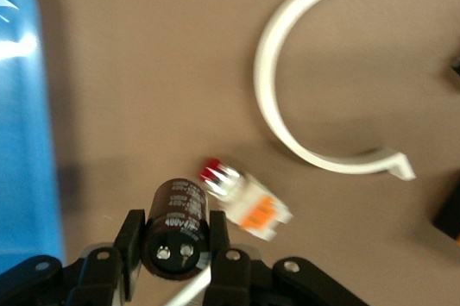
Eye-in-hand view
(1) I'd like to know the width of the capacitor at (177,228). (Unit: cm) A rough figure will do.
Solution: 3 centimeters.
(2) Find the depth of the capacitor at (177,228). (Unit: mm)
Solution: 135 millimeters.
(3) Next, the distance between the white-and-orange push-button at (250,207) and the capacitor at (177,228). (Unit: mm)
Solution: 149 millimeters.
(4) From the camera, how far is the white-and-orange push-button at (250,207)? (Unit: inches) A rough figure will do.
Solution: 11 inches.
